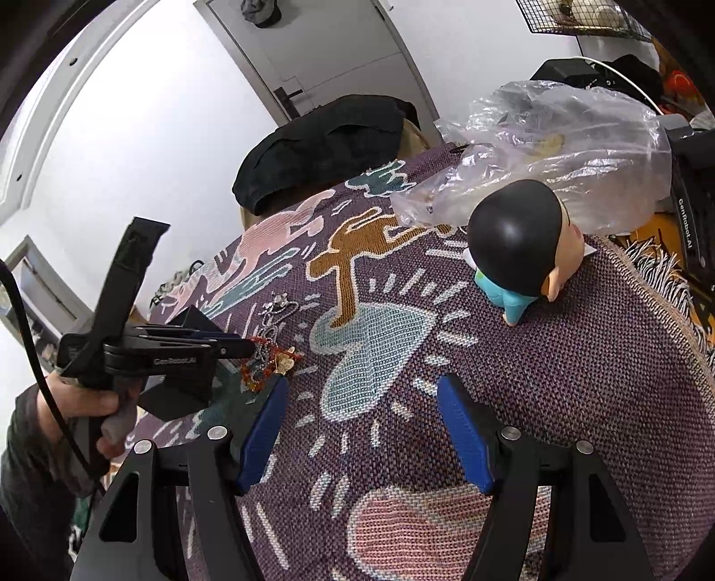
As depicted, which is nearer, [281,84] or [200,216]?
[281,84]

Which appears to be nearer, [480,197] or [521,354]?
[521,354]

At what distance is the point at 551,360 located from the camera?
133 millimetres

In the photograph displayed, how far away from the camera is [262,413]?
0.083 metres

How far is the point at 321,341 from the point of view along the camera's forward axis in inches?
9.34

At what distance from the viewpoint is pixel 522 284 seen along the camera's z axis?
12.1cm

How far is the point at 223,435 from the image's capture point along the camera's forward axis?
0.224 feet

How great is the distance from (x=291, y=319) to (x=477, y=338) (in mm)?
186

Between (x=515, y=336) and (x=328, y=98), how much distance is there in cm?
164.7

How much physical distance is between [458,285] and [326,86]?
1.594m

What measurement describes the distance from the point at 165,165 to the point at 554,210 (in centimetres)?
202.4

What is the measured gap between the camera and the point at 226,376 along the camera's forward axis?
271 mm

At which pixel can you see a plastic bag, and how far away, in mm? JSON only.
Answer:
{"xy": [550, 148], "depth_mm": 161}

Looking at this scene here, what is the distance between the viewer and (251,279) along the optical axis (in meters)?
0.398

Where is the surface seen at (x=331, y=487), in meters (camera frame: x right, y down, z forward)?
(-0.018, 0.110, 0.143)

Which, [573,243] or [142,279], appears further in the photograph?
[142,279]

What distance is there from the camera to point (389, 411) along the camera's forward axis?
166 millimetres

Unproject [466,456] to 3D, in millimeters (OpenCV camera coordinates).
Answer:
(34, 49, 76)
